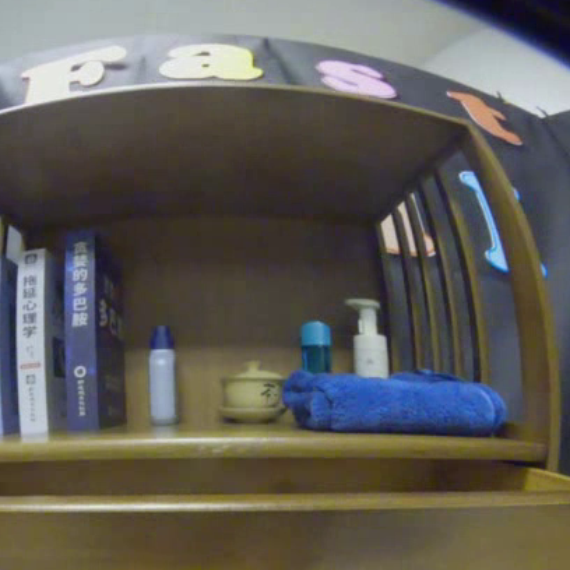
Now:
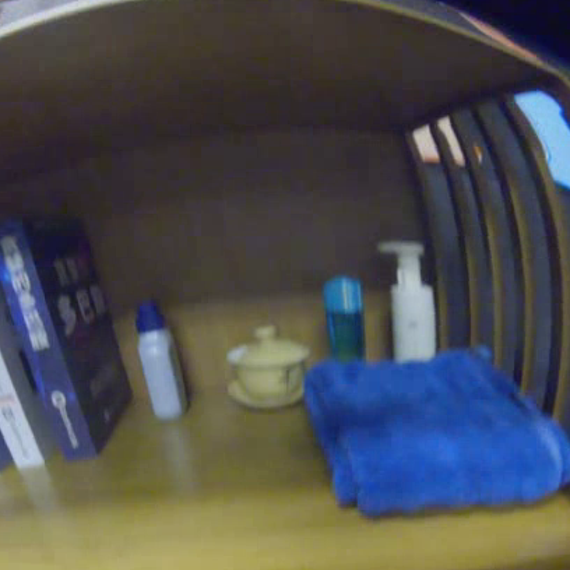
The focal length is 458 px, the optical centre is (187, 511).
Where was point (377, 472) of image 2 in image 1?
[344, 389]
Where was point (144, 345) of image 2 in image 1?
[154, 357]
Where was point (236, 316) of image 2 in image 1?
[227, 359]
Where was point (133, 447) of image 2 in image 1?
[126, 432]
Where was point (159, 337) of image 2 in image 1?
[167, 353]
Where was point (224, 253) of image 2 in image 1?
[225, 308]
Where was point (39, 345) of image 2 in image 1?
[79, 324]
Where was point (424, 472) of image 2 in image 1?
[378, 394]
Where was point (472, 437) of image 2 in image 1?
[415, 382]
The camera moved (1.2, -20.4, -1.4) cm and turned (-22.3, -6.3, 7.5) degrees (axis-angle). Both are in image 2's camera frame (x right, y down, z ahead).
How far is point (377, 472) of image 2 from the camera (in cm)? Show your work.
In image 1: (344, 389)
Lens distortion: too large to triangulate
Depth ≈ 25.5 cm
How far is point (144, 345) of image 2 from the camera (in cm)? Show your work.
In image 1: (154, 357)
Lens distortion: too large to triangulate
Depth ≈ 40.9 cm
